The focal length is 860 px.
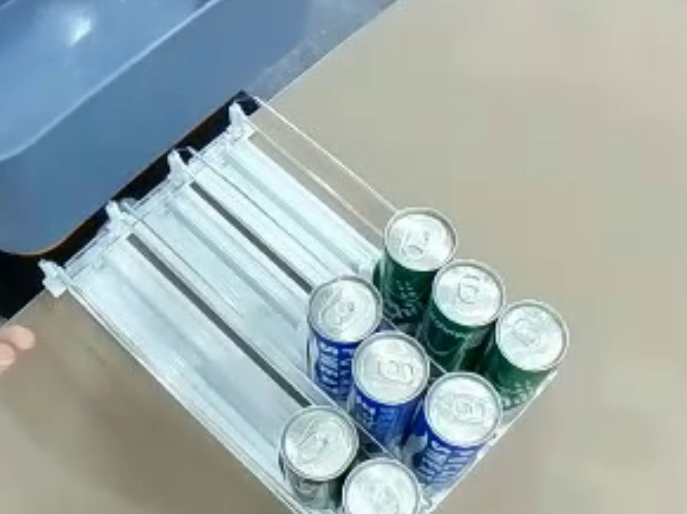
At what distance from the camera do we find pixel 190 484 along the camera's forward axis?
2.148ft

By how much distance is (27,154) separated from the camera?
1.364 feet

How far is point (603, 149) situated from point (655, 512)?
1.162 ft

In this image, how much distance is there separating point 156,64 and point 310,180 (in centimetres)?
32.9

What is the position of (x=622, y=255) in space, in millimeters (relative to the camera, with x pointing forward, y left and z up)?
(762, -258, 4)

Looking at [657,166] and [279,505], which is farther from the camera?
[657,166]

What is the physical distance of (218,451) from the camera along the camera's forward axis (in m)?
0.67

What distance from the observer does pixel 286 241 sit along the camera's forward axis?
29.52 inches

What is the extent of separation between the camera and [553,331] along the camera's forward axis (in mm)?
573

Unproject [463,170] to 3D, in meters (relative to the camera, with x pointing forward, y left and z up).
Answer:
(0.795, -0.113, 0.082)

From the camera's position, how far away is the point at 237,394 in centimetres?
68.4

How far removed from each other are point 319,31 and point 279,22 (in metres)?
1.61

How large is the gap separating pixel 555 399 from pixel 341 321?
23.3 cm

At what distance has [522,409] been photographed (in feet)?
2.19

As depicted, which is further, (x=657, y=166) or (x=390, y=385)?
(x=657, y=166)

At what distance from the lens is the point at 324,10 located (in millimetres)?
2127

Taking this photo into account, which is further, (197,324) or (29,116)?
(197,324)

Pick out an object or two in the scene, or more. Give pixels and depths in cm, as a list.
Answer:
- dispenser [187,251]: 74.1 cm
- counter [655,97]: 84.9 cm
